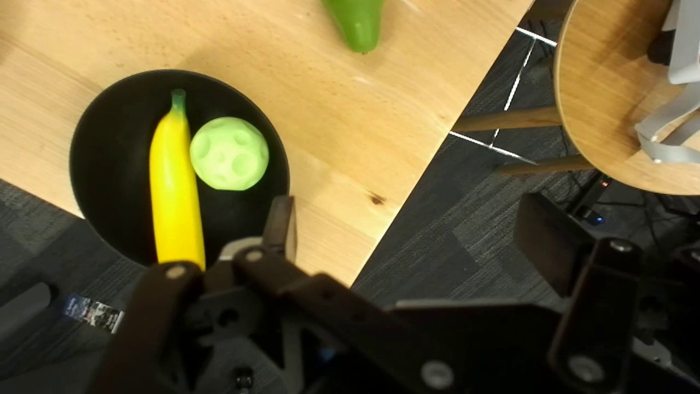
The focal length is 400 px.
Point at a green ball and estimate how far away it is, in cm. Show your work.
Position in the image: (229, 154)
Opposite edges: (190, 153), (268, 153)
Size in pixels = 268 - 190 = 78 px
True size: about 6.4 cm
Depth = focal length * true size / size in pixels = 400 * 6.4 / 78 = 32.8 cm
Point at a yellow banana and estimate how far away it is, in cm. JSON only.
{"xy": [171, 171], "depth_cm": 34.7}
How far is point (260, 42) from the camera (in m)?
0.372
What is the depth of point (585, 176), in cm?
141.3
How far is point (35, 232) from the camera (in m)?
1.231
